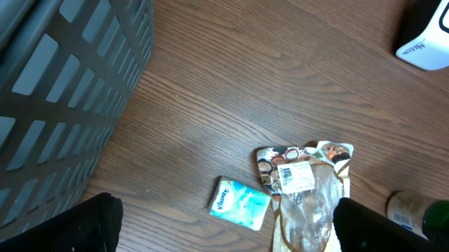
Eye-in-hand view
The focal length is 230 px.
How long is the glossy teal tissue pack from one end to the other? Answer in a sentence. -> At full length, the glossy teal tissue pack measures close to 7.4 centimeters.
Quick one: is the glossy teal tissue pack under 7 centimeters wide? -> Yes.
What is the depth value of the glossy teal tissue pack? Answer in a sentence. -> Measured from the camera, the glossy teal tissue pack is 30.9 centimeters away.
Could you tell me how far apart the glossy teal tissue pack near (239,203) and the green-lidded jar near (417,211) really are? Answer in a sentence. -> From the glossy teal tissue pack near (239,203) to the green-lidded jar near (417,211) it is 25.8 centimeters.
